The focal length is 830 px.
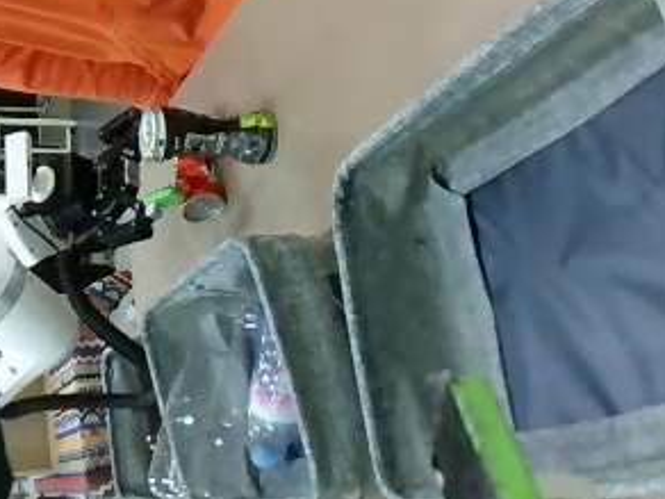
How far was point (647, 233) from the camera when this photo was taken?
0.411m

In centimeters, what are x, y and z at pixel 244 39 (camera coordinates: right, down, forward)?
(-9.3, -22.8, 86.8)

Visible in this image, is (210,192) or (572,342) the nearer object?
(572,342)

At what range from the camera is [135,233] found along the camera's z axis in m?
0.858

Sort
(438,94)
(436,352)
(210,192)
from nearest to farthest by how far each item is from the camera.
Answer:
1. (438,94)
2. (436,352)
3. (210,192)

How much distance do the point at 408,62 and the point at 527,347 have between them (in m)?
0.236

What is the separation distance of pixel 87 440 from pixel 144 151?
1638mm

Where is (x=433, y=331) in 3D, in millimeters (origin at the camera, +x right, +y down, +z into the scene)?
(69, 55, 548)

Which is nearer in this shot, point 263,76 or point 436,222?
point 436,222

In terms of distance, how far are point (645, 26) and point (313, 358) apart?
1.100 feet

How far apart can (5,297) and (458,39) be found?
0.566 metres

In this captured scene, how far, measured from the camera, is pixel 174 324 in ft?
2.750

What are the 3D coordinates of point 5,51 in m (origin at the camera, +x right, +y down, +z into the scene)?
(-0.471, -0.285, 1.093)

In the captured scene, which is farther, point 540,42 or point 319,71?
point 319,71

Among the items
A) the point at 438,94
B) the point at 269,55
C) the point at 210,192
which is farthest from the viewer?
the point at 210,192

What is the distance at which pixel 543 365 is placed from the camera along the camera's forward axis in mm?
486

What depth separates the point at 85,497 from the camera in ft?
7.490

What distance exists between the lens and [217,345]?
85.9 centimetres

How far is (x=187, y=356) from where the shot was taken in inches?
33.52

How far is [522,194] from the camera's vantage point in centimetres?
49.5

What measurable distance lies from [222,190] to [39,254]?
0.223 m

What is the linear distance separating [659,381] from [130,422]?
87.2cm

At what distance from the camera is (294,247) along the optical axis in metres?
0.625
